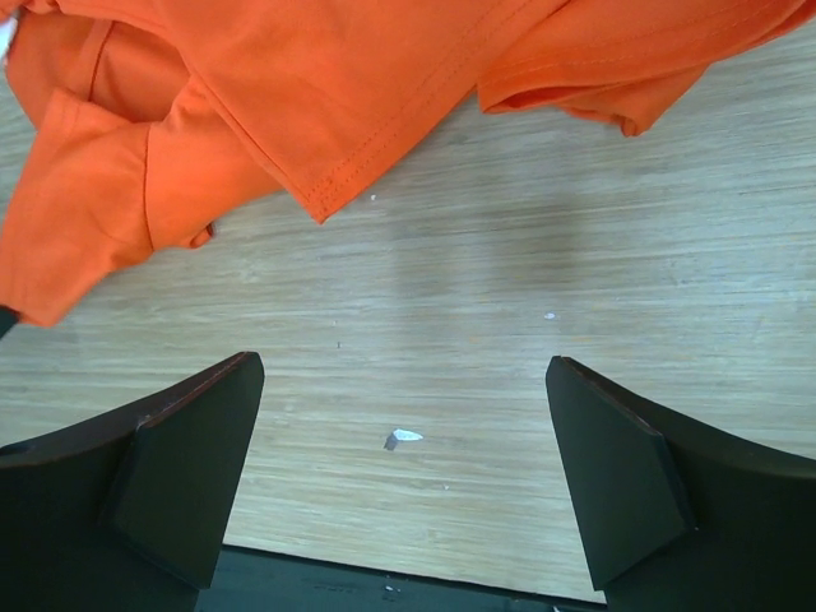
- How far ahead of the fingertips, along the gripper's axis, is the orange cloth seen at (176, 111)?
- 13.4 cm
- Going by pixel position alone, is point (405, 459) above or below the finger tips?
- below
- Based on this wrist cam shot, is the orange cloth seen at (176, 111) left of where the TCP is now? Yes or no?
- yes
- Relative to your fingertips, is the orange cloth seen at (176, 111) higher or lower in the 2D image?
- higher
